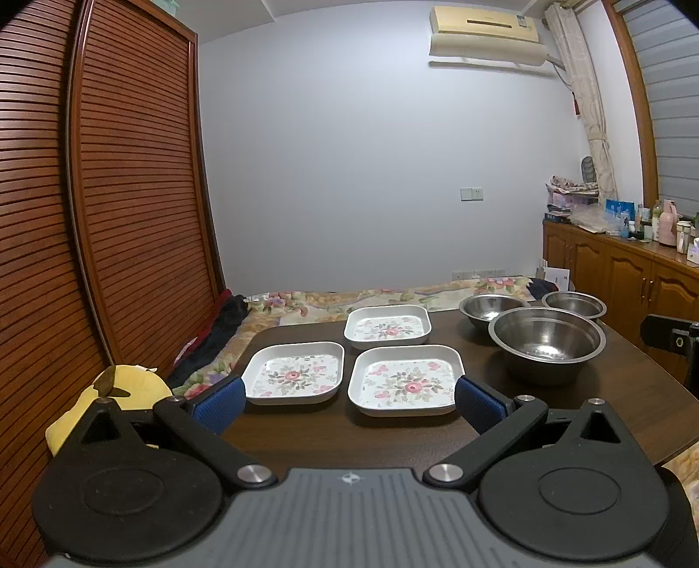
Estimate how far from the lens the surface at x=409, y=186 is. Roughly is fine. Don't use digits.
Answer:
Seven feet
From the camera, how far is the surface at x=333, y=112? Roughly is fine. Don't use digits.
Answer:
Seven feet
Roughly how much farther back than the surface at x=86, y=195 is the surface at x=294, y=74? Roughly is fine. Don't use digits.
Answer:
Four feet
